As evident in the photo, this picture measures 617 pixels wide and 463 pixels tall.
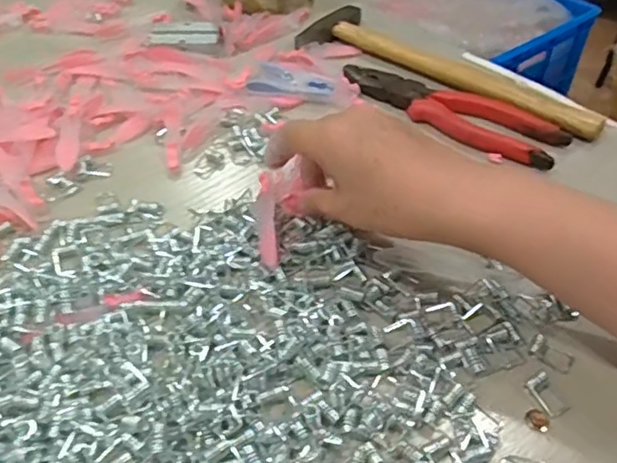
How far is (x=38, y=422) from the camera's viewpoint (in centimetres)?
29.6

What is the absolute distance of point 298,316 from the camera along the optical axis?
1.105 ft

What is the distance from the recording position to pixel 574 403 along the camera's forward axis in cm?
30.5

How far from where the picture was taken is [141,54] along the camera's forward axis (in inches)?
21.51

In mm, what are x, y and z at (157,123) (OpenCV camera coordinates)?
(-117, -84, 478)

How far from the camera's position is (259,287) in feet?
1.164

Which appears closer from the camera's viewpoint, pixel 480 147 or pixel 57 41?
pixel 480 147

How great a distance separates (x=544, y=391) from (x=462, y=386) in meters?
0.043

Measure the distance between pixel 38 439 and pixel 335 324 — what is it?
0.155 m

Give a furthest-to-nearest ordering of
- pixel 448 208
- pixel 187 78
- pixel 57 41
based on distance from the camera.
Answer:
pixel 57 41, pixel 187 78, pixel 448 208

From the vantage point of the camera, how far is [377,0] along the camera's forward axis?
57.41 inches

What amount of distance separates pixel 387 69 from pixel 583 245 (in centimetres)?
30.2

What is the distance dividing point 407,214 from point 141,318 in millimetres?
156

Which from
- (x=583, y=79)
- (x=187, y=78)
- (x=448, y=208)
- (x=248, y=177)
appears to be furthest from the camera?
(x=583, y=79)

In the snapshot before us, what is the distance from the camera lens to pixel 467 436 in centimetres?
28.7

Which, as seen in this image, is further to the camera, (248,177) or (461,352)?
(248,177)

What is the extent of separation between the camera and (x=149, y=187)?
1.420 ft

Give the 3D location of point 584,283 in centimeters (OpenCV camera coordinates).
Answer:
(12.7, 2.4, 27.6)

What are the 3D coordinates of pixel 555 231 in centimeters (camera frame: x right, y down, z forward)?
(11.1, 0.0, 27.2)

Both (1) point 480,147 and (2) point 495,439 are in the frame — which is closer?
(2) point 495,439

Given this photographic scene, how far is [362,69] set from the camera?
1.698 feet

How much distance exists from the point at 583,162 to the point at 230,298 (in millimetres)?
278
